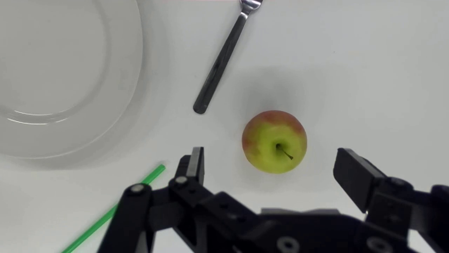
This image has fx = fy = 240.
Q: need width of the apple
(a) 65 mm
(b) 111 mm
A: a
